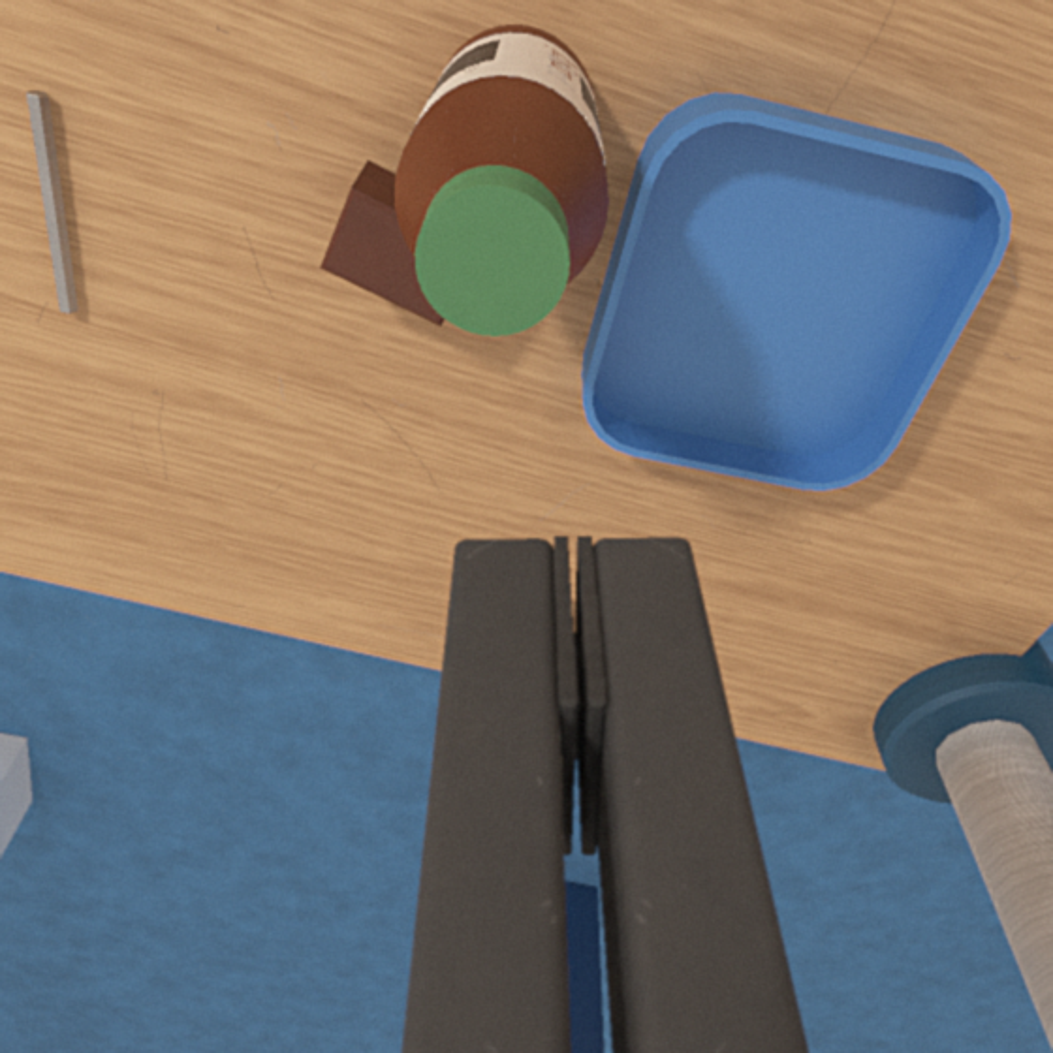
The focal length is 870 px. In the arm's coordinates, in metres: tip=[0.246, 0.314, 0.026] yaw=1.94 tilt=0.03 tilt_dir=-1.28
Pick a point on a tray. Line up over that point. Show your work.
Tray: at (785, 290)
Spot straight below the gripper: (564, 277)
Offset right in the picture ≈ 0.075 m
Offset up in the picture ≈ -0.052 m
Picture right, in the arm's axes = (cos(yaw), sin(yaw)) = (cos(1.94), sin(1.94)) = (-0.361, 0.933)
Picture up, in the arm's axes = (-sin(yaw), cos(yaw)) = (-0.933, -0.361)
Move = offset right × picture right + offset up × picture up = 0.075 × (-0.361, 0.933) + (-0.052) × (-0.933, -0.361) = (0.021, 0.089) m
Goal = tip + move = (0.246, 0.314) + (0.021, 0.089) = (0.267, 0.403) m
Distance to move = √(0.021² + 0.089²) = 0.091 m
Lined up before the move (within 0.02 m)? 0.091 ≥ 0.02, so no
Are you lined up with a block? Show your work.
Block: at (377, 245)
Spot straight below the gripper: (564, 277)
Offset right in the picture ≈ -0.054 m
Offset up in the picture ≈ -0.025 m, after correcting for the viewing angle (in raw pixels, the point is above the landing spot)
Picture right, in the arm's axes = (cos(yaw), sin(yaw)) = (cos(1.94), sin(1.94)) = (-0.361, 0.933)
Picture up, in the arm's axes = (-sin(yaw), cos(yaw)) = (-0.933, -0.361)
Move = offset right × picture right + offset up × picture up = -0.054 × (-0.361, 0.933) + (-0.025) × (-0.933, -0.361) = (0.043, -0.041) m
Goal = tip + move = (0.246, 0.314) + (0.043, -0.041) = (0.289, 0.273) m
Distance to move = √(0.043² + (-0.041)²) = 0.059 m
Lined up (within 0.02 m)? 0.059 ≥ 0.02, so no
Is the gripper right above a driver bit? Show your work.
Driver bit: at (51, 198)
Spot straight below the gripper: (564, 277)
Offset right in the picture ≈ -0.162 m
Offset up in the picture ≈ -0.019 m, after correcting for the viewing angle (in raw pixels, the point is above the landing spot)
Picture right, in the arm's axes = (cos(yaw), sin(yaw)) = (cos(1.94), sin(1.94)) = (-0.361, 0.933)
Picture up, in the arm's axes = (-sin(yaw), cos(yaw)) = (-0.933, -0.361)
Move = offset right × picture right + offset up × picture up = -0.162 × (-0.361, 0.933) + (-0.019) × (-0.933, -0.361) = (0.076, -0.144) m
Goal = tip + move = (0.246, 0.314) + (0.076, -0.144) = (0.322, 0.170) m
Distance to move = √(0.076² + (-0.144)²) = 0.163 m
Lined up (within 0.02 m)? 0.163 ≥ 0.02, so no
